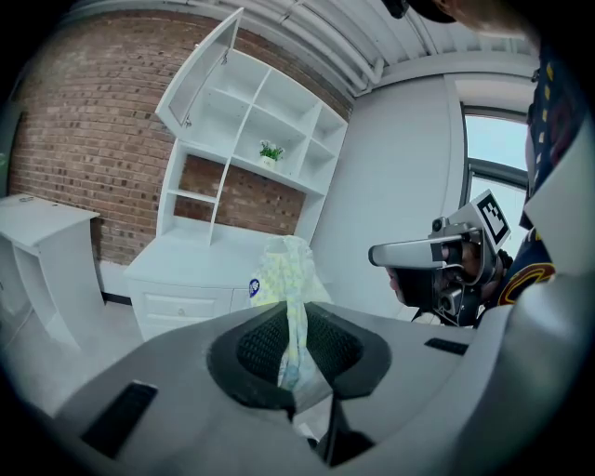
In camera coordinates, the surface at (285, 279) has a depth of 4.5 in.
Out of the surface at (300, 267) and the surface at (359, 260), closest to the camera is the surface at (300, 267).
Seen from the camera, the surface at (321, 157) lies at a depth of 42.4 in.
